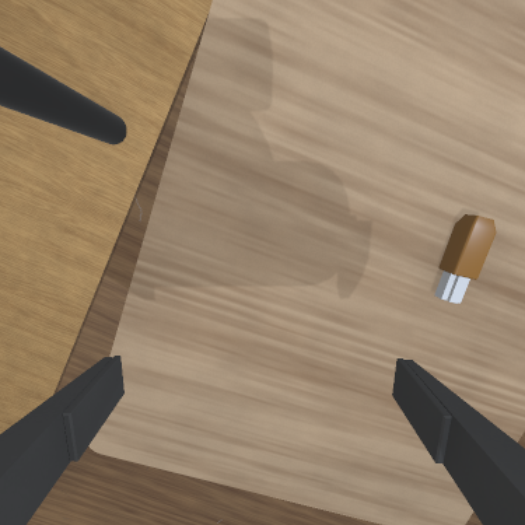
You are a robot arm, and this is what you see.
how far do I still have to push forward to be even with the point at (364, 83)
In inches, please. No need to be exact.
3
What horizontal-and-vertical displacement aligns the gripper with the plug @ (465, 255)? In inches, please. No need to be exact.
4 to the right and 1 up
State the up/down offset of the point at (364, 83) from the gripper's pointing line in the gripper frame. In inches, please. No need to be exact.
5 up
